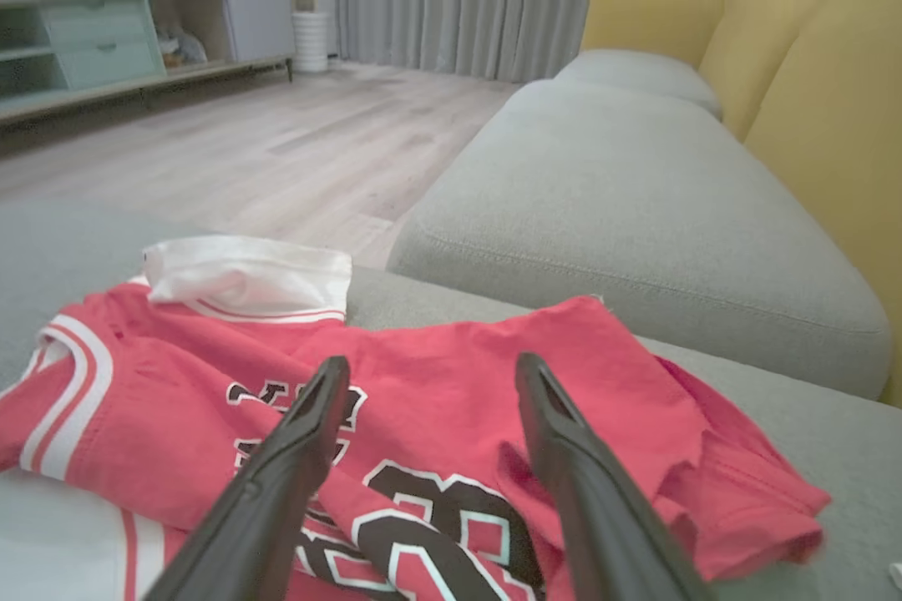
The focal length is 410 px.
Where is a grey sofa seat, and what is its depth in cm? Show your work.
Position in the image: (605, 197)
Edge pixels: (452, 164), (856, 270)
Apparent size = √((856 - 452)² + (270 - 164)²) = 418 px
Real size ≈ 51.5 cm
Distance from the camera = focal length × real size / apparent size = 410 × 51.5 / 418 = 50.5 cm
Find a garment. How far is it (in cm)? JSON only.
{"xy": [167, 374], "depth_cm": 19.5}
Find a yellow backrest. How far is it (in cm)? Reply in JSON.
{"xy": [853, 134], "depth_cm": 61.9}
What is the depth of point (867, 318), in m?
0.403
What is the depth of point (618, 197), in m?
0.502
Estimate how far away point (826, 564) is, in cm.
16.6
